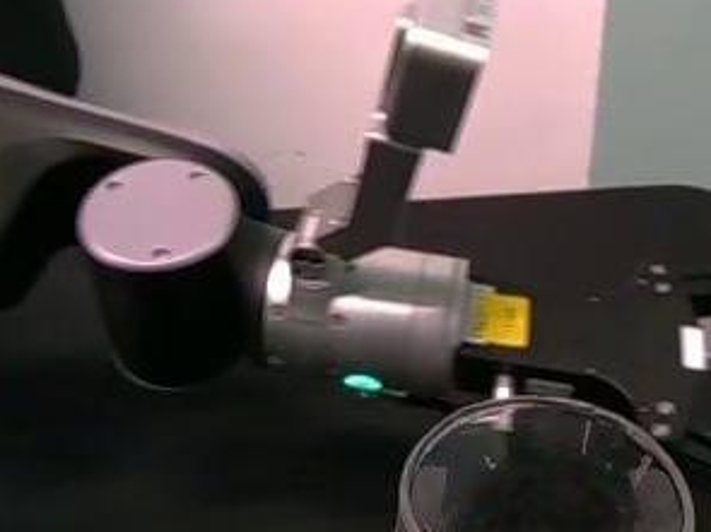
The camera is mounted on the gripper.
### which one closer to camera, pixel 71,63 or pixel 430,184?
pixel 71,63

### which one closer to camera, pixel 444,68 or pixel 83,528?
pixel 444,68

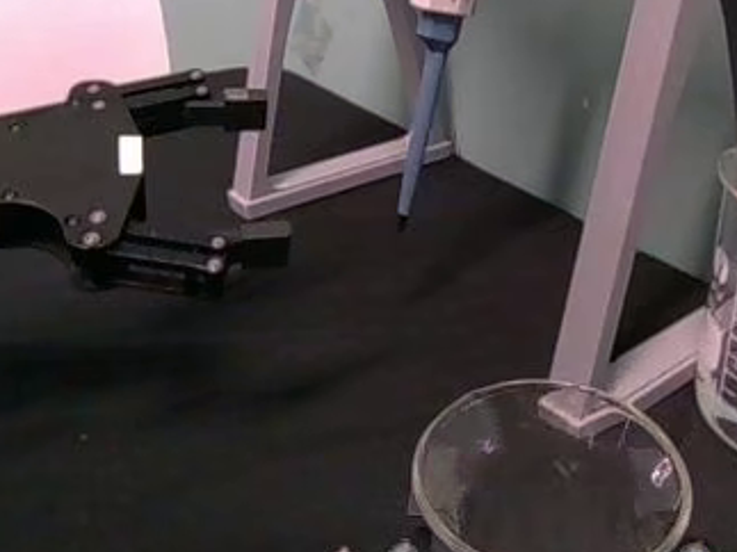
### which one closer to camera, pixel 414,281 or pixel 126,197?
pixel 126,197

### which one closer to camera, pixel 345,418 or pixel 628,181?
pixel 628,181

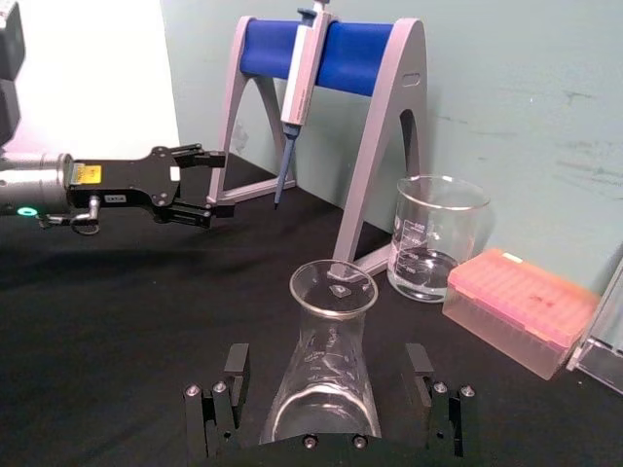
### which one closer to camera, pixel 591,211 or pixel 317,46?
pixel 591,211

